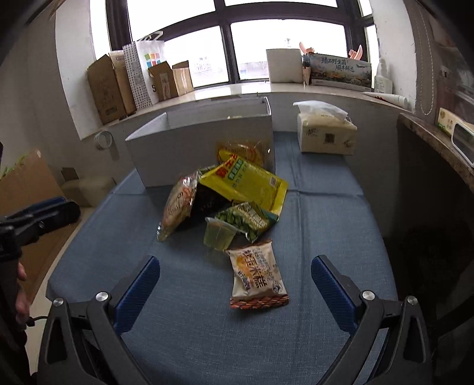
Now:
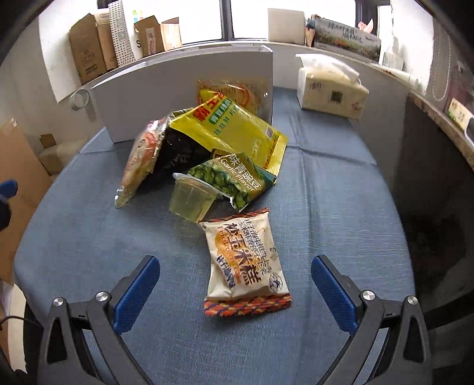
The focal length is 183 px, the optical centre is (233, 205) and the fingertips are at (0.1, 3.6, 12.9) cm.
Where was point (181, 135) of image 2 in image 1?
[208, 189]
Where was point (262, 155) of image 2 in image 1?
[268, 200]
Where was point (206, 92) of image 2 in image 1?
[224, 153]
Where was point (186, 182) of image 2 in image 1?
[215, 224]
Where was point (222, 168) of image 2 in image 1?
[239, 213]
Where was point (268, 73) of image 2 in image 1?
[269, 132]
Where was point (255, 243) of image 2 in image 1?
[262, 262]
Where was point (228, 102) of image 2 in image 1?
[241, 162]
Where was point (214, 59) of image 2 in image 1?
[227, 123]
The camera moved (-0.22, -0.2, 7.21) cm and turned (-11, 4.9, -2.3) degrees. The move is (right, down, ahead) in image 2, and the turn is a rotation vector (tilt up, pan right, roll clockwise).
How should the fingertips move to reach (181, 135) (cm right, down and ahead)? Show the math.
Same point in image 1: (208, 189)
Lens distortion: too large to triangulate
Depth ≈ 17.1 cm
Right of the camera ≈ -5.3 cm
Down from the camera ≈ -7.1 cm
Offset = (right, down, depth) − fingertips = (-5.3, -7.1, 17.1) − (0.1, 3.6, 12.9) = (-5.4, -10.7, 4.2) cm
If I closed now, would that point be between the fingertips? no
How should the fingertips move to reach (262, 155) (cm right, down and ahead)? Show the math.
Same point in image 1: (268, 200)
Lens distortion: too large to triangulate
Depth ≈ 19.3 cm
Right of the camera ≈ 3.2 cm
Down from the camera ≈ -5.4 cm
Offset = (right, down, depth) − fingertips = (3.2, -5.4, 19.3) − (0.1, 3.6, 12.9) = (3.1, -9.0, 6.4) cm
If I closed now, would that point be between the fingertips? no
